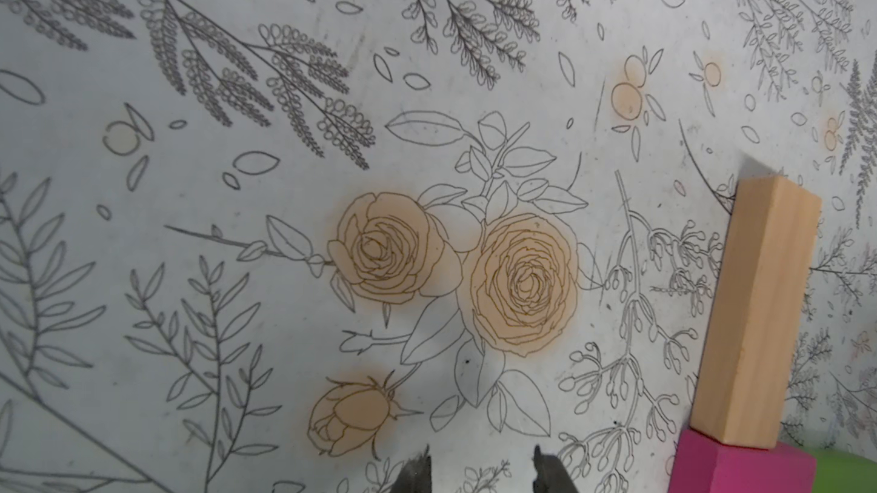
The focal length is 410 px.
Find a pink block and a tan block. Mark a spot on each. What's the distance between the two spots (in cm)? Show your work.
Pink block: pixel (742, 492), depth ≈ 13.8 cm
Tan block: pixel (754, 323), depth ≈ 13.8 cm
Gap in the image plane ≈ 5.4 cm
Depth gap = 13.8 − 13.8 = 0.0 cm
Total distance = √(gap in the image plane² + depth gap²) = √(5.4² + 0.0²) = 5.4 cm
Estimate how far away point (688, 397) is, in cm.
14.7
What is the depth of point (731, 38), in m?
0.149
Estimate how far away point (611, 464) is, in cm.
13.3
